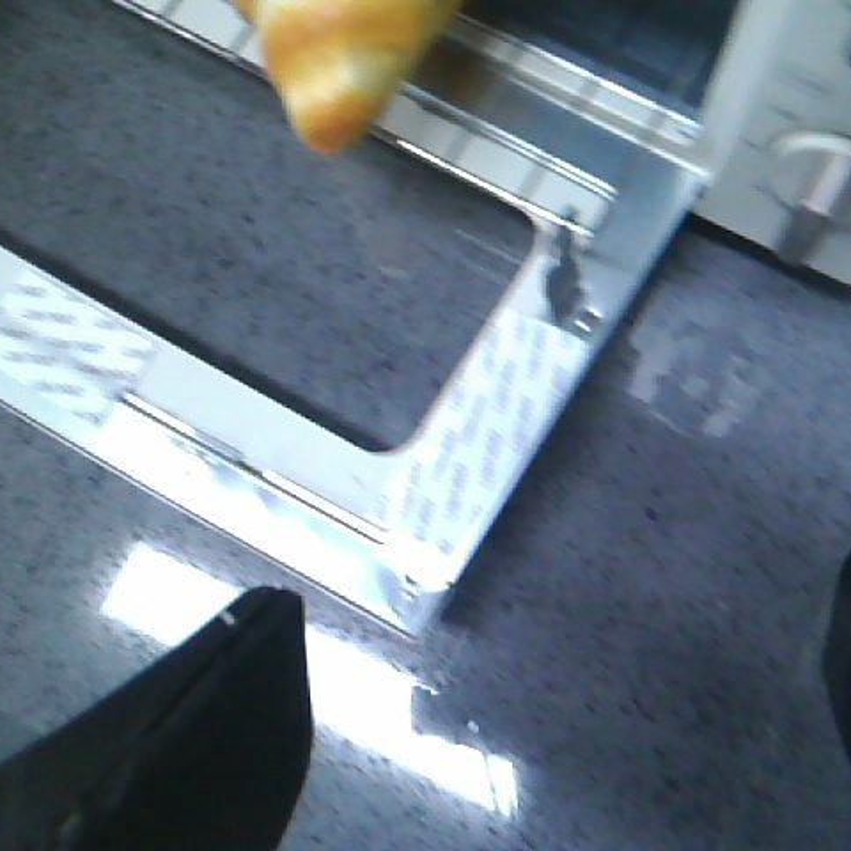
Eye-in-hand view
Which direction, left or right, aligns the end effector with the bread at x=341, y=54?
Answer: left
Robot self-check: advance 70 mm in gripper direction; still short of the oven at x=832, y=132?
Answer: yes
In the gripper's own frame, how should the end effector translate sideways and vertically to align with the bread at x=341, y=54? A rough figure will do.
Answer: 0.05 m to the left, 0.08 m up
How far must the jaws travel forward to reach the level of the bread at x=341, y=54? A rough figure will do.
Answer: around 0.13 m
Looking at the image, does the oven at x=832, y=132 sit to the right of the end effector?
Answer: yes
